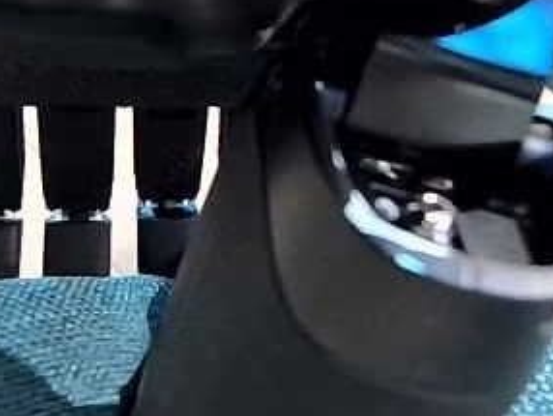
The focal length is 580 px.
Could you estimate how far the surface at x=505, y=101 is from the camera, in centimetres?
7.3cm
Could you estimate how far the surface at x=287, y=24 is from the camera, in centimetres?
6.4cm
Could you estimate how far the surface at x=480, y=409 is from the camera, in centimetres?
7.0cm
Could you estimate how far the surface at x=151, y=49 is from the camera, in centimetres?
6.1cm
